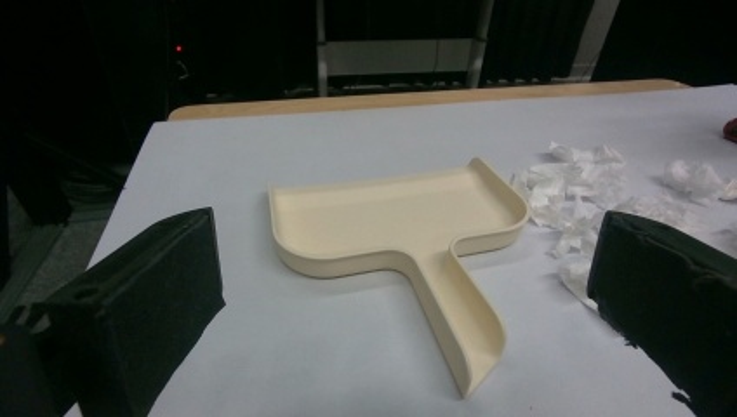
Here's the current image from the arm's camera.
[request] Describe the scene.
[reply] A cream dustpan lies on a table with a white surface, with crumpled pieces of white paper or tissue to its right. Two dark gripper fingers come in from the left and right sides. The background is mostly dark.
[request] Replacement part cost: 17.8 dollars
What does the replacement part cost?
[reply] The replacement part costs 17.8 dollars.
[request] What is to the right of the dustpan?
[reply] Crumpled pieces of white paper or tissue are to the right of the dustpan.
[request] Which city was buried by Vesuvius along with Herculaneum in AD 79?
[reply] Pompeii was buried along with Herculaneum.
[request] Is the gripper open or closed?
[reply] The gripper is open.
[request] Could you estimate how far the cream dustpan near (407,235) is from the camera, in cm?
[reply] 26 centimeters
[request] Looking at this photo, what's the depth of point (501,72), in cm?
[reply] 223 centimeters
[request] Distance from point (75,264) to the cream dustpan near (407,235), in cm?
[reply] 123 centimeters
